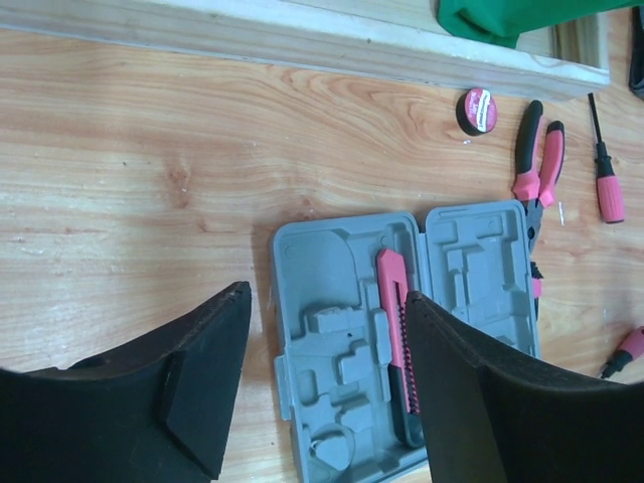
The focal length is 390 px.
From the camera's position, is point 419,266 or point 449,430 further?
point 419,266

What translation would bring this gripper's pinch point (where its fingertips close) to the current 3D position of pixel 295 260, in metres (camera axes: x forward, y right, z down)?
(0.137, -0.023, -0.008)

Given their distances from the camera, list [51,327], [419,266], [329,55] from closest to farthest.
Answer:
[51,327] < [329,55] < [419,266]

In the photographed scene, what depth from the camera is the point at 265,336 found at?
279 mm

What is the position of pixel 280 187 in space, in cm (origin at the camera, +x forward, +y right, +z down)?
(28.7, -3.5, -4.2)

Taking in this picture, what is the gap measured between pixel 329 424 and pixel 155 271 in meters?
0.16

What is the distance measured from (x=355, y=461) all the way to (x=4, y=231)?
0.904ft

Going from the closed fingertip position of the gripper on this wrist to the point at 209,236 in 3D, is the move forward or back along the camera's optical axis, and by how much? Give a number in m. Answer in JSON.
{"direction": "forward", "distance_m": 0.115}

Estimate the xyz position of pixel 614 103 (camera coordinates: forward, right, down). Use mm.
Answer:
(490, 361, -179)

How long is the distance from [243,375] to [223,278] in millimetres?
69

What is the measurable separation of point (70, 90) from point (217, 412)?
0.22 m

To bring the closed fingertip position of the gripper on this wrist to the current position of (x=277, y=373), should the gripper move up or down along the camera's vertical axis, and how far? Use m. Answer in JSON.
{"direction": "down", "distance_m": 0.069}

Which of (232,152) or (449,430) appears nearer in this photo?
(449,430)

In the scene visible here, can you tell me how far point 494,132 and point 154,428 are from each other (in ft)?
1.32

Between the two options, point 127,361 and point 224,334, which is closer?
point 127,361

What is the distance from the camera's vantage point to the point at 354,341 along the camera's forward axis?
297mm

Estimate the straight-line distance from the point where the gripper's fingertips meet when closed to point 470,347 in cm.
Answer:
7.0

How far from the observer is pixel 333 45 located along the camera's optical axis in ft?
0.87

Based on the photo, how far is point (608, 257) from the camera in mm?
475

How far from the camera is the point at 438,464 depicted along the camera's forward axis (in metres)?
0.10

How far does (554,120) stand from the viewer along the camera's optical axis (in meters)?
0.43

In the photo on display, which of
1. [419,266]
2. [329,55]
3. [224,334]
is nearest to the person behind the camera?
[224,334]

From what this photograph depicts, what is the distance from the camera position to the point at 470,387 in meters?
0.08

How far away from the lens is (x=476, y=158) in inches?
14.87

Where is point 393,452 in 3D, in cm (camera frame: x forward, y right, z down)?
(30.8, 5.2, 16.4)

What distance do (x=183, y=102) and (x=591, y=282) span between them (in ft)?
1.55

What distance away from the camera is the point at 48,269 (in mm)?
223
